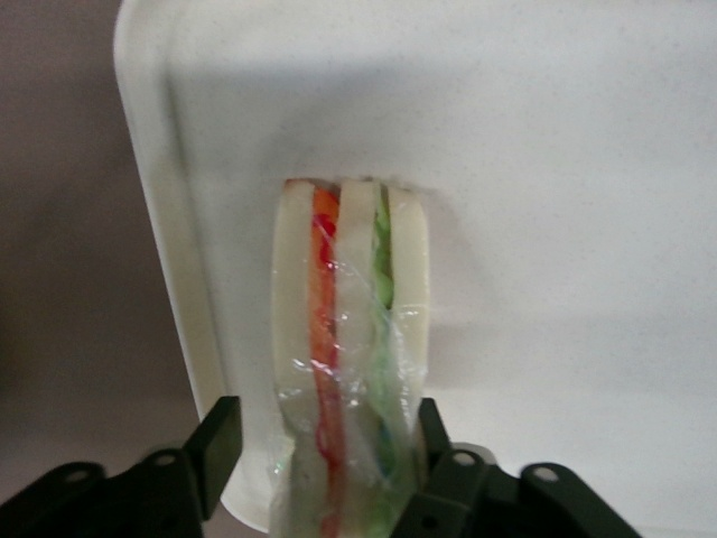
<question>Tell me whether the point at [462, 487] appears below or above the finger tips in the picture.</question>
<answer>below</answer>
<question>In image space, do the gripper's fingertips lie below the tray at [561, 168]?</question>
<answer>yes</answer>
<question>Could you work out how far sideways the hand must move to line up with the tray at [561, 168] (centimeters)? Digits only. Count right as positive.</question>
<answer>+8.0</answer>
